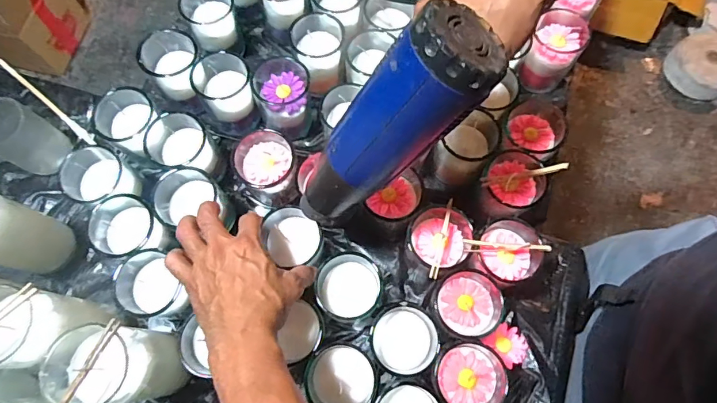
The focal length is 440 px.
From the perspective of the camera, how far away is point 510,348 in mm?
511

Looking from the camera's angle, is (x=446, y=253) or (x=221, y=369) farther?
(x=446, y=253)

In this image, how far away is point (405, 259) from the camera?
559mm

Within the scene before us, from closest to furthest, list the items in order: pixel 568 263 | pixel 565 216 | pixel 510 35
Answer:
pixel 510 35, pixel 568 263, pixel 565 216

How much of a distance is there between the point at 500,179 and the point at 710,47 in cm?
137.7

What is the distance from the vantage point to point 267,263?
1.330ft

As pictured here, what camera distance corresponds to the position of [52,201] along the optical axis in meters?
0.583

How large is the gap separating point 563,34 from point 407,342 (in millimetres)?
449

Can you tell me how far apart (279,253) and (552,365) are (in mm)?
342

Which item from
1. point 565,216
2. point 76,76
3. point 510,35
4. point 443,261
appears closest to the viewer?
point 510,35

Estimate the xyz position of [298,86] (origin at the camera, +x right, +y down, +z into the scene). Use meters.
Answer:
(-0.076, -0.147, 0.561)

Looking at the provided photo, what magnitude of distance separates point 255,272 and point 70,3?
1567 mm

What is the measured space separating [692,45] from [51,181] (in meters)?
1.737

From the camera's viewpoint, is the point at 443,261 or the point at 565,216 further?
the point at 565,216

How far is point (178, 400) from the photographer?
511 millimetres

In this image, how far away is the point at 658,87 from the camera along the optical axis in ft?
4.759

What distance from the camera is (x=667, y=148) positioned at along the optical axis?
136.9cm

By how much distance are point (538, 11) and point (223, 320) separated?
0.345 meters

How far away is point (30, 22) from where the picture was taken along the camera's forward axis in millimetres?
1338

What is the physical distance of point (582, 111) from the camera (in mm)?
1421

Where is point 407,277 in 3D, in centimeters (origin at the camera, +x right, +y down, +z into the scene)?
(6.1, 9.6, 55.2)

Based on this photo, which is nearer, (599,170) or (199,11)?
(199,11)

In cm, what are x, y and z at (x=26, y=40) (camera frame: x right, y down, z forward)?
(-100.4, -48.6, 132.4)
